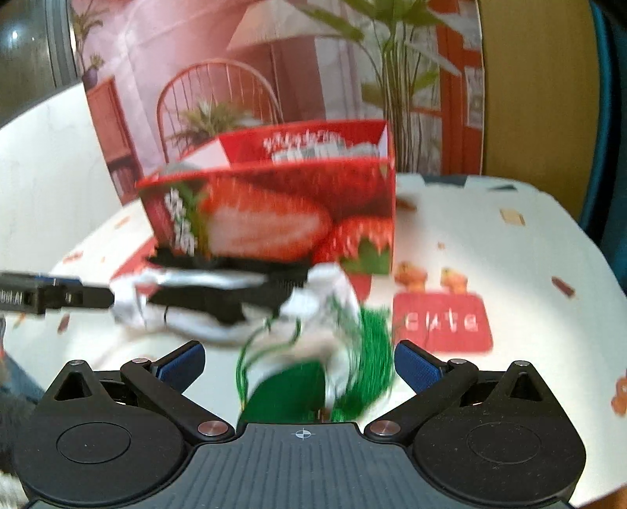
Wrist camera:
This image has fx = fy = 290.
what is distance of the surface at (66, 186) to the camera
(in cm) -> 92.0
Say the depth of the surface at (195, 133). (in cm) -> 74.7
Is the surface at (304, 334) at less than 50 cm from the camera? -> Yes
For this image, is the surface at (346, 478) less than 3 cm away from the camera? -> No
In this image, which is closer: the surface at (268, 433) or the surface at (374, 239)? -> surface at (268, 433)
